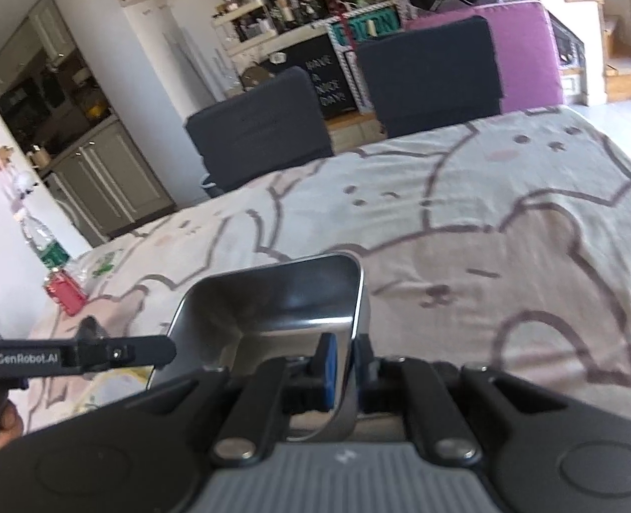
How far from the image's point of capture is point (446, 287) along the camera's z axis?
359 mm

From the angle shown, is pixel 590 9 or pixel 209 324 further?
pixel 590 9

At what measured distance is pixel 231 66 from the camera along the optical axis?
7.805 feet

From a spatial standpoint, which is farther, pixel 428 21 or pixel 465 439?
pixel 428 21

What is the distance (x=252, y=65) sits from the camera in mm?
1994

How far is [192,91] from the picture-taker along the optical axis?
228.1cm

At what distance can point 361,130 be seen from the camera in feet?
7.001

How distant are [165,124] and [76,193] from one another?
1159 millimetres

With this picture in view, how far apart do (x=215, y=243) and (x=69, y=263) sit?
41.8 cm

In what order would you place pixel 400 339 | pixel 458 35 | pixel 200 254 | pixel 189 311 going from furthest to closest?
pixel 458 35, pixel 200 254, pixel 400 339, pixel 189 311

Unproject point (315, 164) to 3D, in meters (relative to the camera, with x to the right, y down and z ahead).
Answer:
(-0.001, -0.167, 0.665)

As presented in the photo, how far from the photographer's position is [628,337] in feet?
0.751

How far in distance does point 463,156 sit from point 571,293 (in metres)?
0.289

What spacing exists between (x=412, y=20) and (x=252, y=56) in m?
0.947

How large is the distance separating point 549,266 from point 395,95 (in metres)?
0.816

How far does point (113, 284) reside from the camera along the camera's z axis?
66.8cm

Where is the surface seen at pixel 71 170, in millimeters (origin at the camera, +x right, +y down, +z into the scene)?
(-1978, -678, 2457)

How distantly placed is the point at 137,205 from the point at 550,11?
10.249ft

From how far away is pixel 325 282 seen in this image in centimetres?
20.6

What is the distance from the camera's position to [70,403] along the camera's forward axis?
465 millimetres

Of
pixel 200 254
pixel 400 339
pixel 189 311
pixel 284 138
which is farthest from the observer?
pixel 284 138

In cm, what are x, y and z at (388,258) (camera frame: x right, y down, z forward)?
(8.4, 0.3, 42.3)
